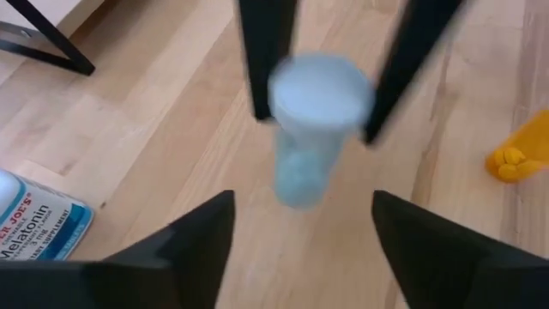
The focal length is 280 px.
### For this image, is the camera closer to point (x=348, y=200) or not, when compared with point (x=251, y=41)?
no

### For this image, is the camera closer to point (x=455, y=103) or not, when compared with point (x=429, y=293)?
no

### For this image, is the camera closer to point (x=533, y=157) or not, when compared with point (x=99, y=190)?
yes

